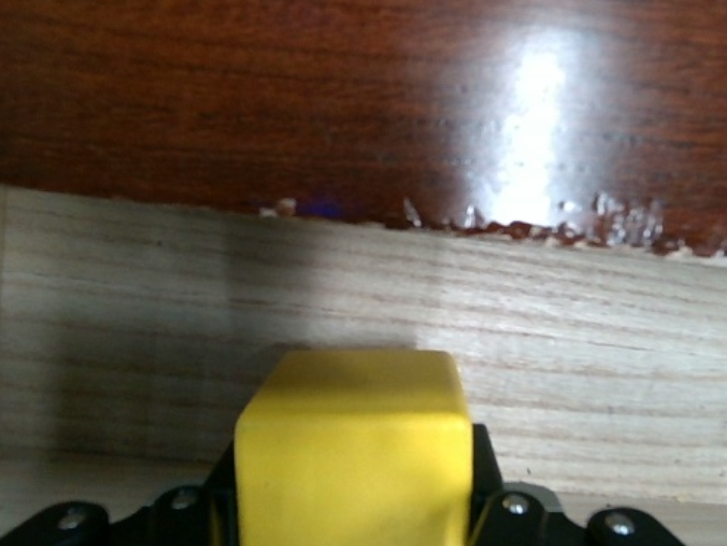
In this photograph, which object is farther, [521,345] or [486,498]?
[521,345]

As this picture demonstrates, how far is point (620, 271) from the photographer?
192 millimetres

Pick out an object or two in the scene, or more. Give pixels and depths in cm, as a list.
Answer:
- yellow block [352, 473]: 12.1 cm

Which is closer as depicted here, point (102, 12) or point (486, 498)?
point (102, 12)

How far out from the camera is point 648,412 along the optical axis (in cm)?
19.9

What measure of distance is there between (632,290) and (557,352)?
34 mm

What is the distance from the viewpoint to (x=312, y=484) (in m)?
0.12

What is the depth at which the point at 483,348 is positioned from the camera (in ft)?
0.64

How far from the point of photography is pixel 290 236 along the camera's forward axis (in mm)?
188

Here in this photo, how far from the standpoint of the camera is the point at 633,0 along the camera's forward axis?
8.3cm

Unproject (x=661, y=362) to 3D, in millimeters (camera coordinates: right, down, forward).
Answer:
(107, 32, 197)

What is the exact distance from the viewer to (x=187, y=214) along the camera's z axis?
0.612 feet

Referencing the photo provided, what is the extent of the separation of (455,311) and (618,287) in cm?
5.8

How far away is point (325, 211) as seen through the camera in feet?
0.29

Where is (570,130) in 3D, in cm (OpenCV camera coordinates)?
(3.3, -2.2, 8.6)

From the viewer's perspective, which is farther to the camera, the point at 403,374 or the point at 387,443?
the point at 403,374

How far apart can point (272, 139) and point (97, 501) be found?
0.477 ft

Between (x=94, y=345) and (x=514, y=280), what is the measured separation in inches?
5.54
